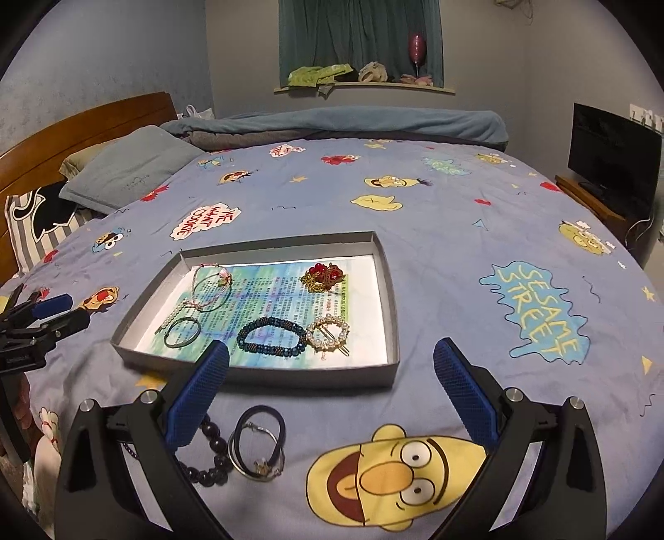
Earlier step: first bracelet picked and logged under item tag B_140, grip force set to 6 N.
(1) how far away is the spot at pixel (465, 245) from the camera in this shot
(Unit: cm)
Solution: 33.2 cm
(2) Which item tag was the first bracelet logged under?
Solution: The first bracelet was logged under item tag B_140.
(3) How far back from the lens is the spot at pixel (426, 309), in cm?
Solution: 24.8 cm
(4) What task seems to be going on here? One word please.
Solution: Sorting
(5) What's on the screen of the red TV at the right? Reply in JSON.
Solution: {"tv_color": "black", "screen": "nothing showing, it looks off", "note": "the TV is black, not red"}
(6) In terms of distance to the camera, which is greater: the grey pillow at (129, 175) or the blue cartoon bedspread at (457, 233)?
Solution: the grey pillow
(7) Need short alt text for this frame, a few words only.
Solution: Gripper above jewelry on a bed
